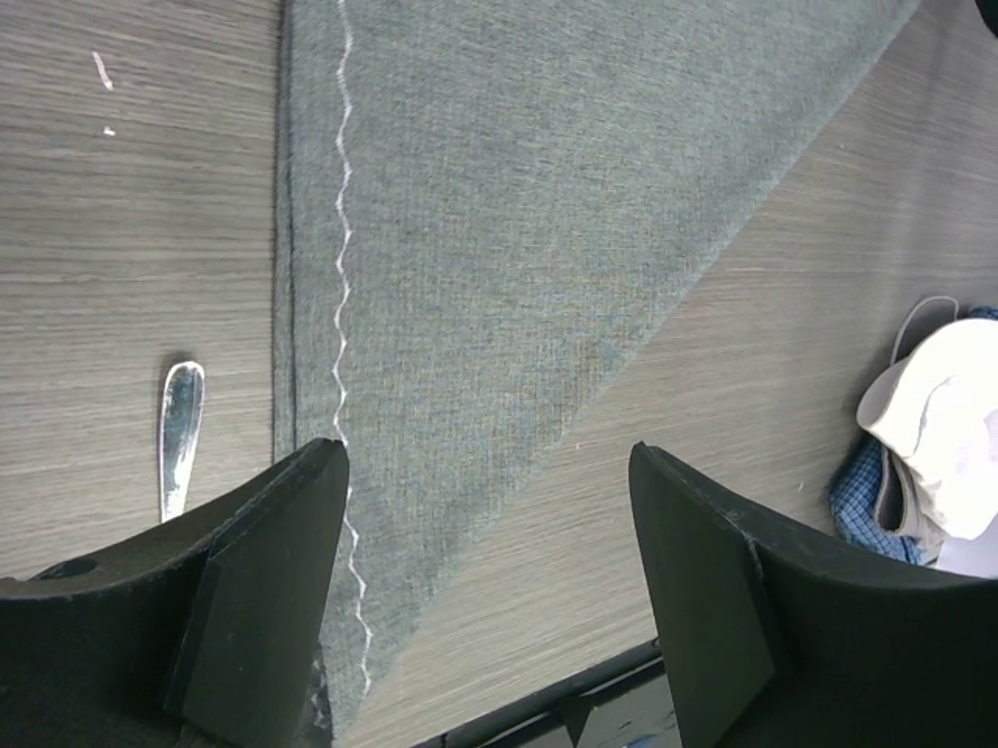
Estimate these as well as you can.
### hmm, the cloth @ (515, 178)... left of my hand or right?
Right.

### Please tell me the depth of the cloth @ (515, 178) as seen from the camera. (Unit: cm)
28.6 cm.

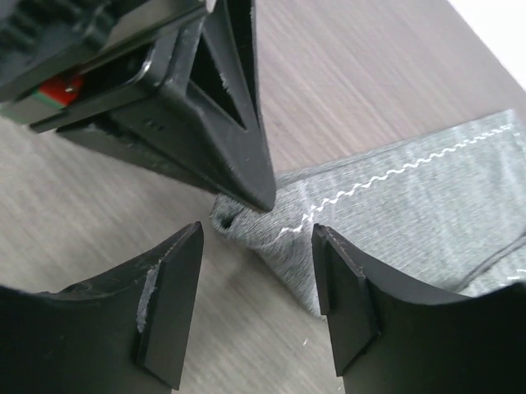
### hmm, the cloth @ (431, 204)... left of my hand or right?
Right.

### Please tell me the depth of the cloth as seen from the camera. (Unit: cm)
28.9 cm.

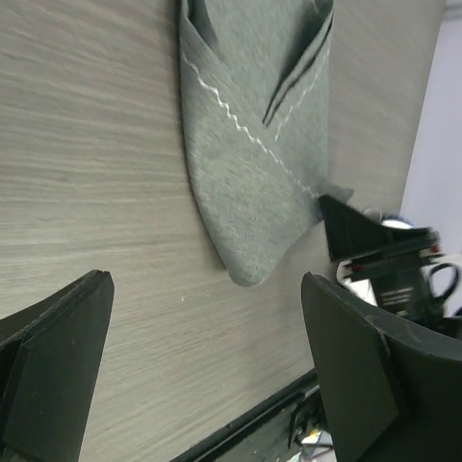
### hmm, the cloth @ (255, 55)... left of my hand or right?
Right.

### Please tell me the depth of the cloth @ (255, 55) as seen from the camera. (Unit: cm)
34.0 cm.

